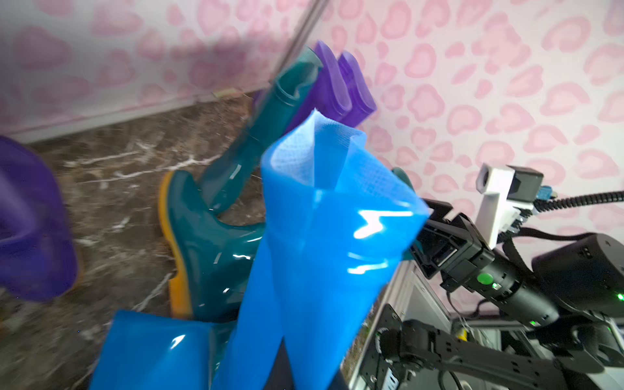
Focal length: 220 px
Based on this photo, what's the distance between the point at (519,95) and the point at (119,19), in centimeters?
76.4
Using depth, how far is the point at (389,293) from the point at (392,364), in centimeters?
17.0
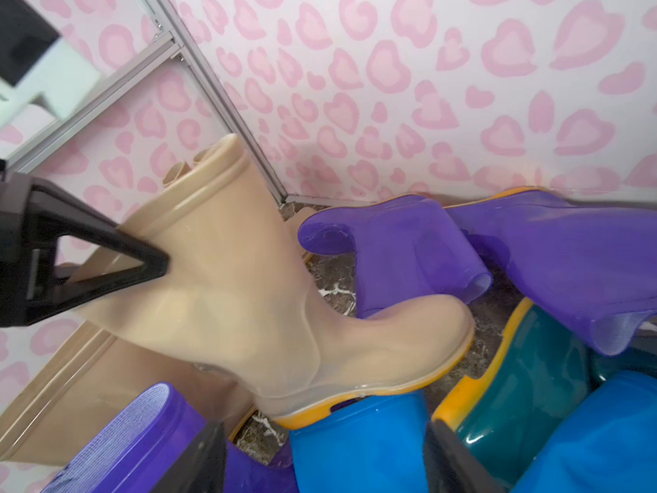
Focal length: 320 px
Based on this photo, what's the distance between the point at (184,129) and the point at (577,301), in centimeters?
71.2
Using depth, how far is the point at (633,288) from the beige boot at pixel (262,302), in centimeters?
30.1
